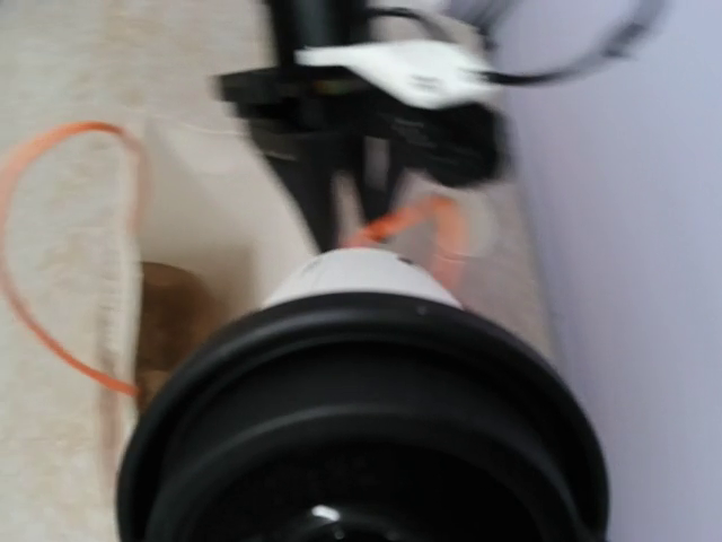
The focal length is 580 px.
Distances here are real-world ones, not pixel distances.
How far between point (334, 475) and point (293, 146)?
7.77 inches

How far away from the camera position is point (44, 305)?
1.532ft

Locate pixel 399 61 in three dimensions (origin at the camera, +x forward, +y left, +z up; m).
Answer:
(0.212, -0.017, 0.080)

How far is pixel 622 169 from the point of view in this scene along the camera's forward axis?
2.233 ft

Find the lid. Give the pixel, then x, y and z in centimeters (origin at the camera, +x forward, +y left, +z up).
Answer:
[361, 429], at (7.4, -0.1, -2.1)

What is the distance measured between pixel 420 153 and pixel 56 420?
0.392 meters

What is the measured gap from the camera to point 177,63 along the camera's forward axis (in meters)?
0.635

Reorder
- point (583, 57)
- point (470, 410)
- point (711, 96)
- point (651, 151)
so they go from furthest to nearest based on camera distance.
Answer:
point (583, 57)
point (651, 151)
point (711, 96)
point (470, 410)

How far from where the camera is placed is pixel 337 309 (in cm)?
8.6

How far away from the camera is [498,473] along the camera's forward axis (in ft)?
0.252

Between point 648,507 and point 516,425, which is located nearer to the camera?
point 516,425

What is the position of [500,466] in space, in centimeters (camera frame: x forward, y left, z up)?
(7.6, -2.0, -2.7)

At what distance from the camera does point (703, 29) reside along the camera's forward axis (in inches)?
22.75

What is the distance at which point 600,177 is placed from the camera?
0.712 meters

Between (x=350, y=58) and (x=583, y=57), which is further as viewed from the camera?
(x=583, y=57)

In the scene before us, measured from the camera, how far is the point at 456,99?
20.5 cm

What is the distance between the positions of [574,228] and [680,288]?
0.183 meters

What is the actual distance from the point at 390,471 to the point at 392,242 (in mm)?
496
